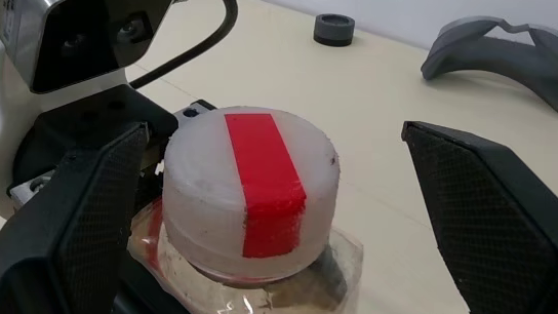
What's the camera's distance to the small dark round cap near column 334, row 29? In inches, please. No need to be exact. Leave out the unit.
24

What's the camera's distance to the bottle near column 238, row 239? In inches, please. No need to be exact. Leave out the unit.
3

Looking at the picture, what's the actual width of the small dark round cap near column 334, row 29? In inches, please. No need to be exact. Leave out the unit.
2

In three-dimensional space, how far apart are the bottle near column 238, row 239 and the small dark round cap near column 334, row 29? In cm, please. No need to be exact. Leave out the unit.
56

